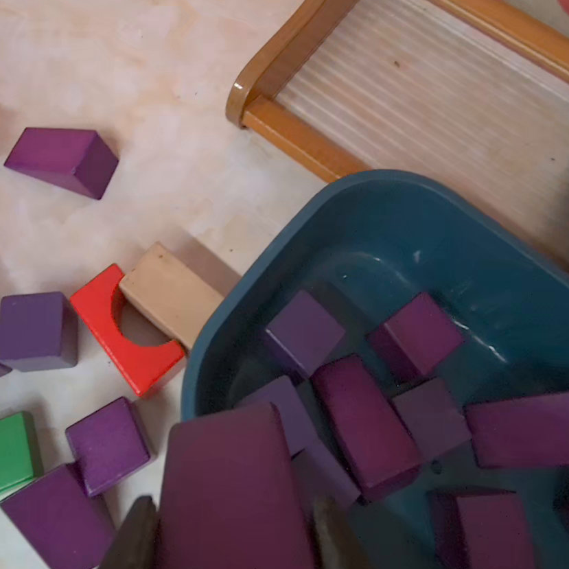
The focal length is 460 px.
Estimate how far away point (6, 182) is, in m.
0.28
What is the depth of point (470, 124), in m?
0.31
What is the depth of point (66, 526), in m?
0.19
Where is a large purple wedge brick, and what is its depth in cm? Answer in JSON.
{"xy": [543, 431], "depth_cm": 21.5}
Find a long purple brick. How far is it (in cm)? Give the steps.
Position in the image: (378, 445)
Endpoints: (337, 439), (394, 412)
Size in the image = sqrt((394 - 337)^2 + (439 - 412)^2) = 63 px
Physical size: about 3.0 cm
Distance = focal length * physical size / size in the image = 460 * 3.0 / 63 = 21.9 cm
